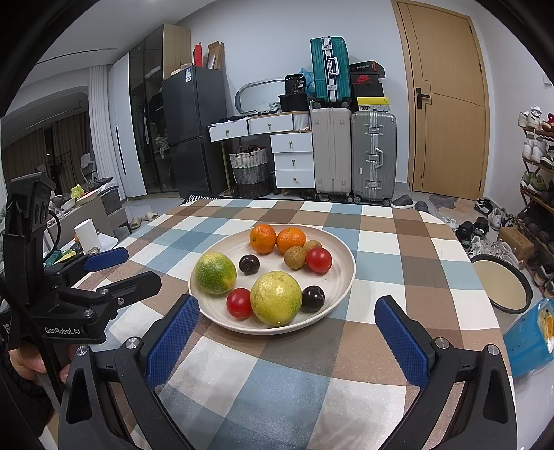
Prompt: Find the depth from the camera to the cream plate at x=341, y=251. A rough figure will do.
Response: 30 cm

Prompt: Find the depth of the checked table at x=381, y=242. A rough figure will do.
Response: 35 cm

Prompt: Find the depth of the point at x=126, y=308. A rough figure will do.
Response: 25 cm

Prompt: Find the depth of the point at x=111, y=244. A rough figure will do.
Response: 67 cm

